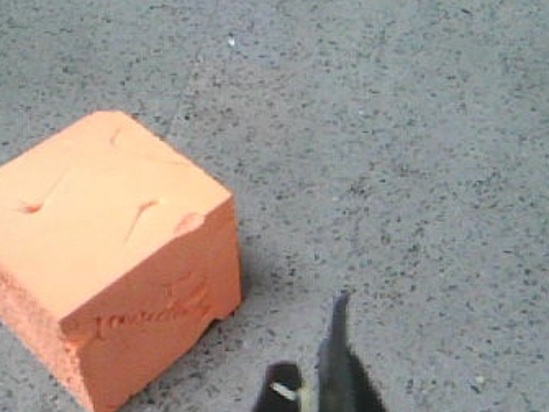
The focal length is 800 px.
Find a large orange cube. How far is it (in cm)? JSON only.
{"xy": [97, 240], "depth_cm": 23.0}
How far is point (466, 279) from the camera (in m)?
0.296
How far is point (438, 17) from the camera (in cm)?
40.3
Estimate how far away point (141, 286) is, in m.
0.232
